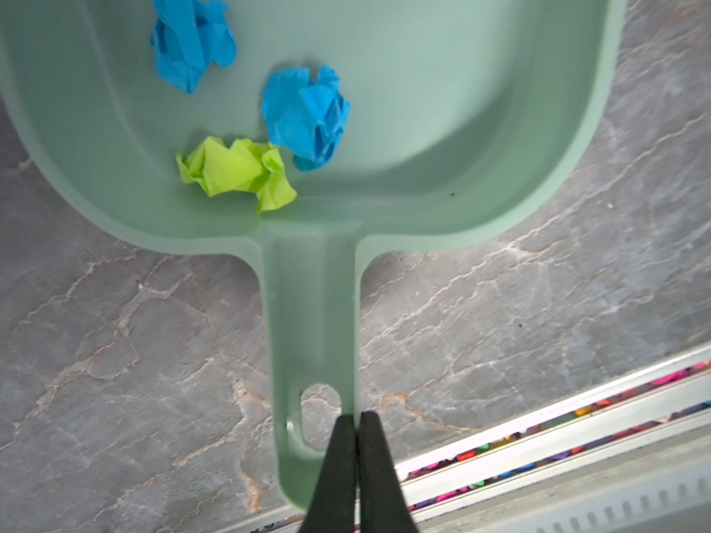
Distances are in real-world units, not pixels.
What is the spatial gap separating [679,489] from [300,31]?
311 mm

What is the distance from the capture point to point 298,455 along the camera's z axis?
0.10 meters

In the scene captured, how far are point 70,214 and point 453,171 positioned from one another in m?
0.14

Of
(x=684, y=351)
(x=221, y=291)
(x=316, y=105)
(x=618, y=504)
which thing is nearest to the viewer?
(x=316, y=105)

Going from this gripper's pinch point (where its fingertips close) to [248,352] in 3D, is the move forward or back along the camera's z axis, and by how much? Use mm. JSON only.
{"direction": "forward", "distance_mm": 42}

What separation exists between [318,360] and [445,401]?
0.09 meters

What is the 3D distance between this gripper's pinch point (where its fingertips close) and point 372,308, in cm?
4.8

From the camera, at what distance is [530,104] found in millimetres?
90

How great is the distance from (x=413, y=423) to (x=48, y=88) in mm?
183

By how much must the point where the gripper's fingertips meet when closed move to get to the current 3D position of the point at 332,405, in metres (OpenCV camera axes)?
(-0.009, 0.016, 0.057)

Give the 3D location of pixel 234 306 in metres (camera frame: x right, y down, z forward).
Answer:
(-0.051, 0.016, 0.126)

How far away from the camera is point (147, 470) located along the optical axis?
171 mm

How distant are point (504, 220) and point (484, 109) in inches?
1.63

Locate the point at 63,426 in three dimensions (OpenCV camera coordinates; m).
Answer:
(-0.152, 0.077, 0.154)

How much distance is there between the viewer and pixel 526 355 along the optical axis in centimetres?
14.3

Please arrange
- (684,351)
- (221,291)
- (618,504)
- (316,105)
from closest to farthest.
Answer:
(316,105)
(221,291)
(684,351)
(618,504)

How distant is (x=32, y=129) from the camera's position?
0.07 meters

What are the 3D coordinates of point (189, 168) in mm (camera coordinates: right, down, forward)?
(-53, -29, 95)

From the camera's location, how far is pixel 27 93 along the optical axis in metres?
0.07

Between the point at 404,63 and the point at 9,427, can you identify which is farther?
the point at 9,427

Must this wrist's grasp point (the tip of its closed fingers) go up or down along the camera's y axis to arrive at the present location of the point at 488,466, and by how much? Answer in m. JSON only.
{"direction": "down", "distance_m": 0.062}

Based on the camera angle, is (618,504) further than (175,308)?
Yes

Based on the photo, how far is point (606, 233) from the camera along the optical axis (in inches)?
4.64

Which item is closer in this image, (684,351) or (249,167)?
(249,167)

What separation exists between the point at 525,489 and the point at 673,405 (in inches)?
3.66

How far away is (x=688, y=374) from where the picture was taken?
0.528 ft

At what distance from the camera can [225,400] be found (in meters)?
0.15
